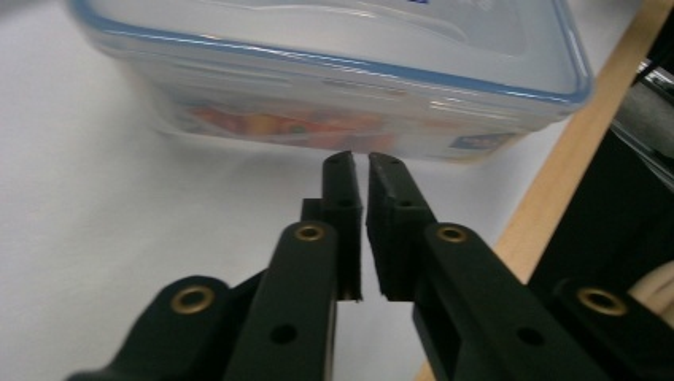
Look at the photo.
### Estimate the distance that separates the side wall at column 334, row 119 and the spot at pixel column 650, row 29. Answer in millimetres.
362 mm.

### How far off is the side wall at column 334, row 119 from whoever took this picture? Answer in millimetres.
145 mm.

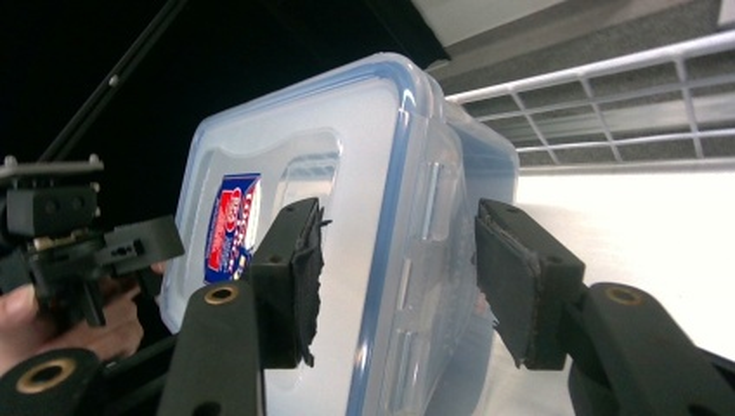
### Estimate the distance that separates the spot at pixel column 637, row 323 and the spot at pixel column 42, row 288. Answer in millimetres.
241 mm.

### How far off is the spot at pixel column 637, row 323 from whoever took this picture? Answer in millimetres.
61 mm.

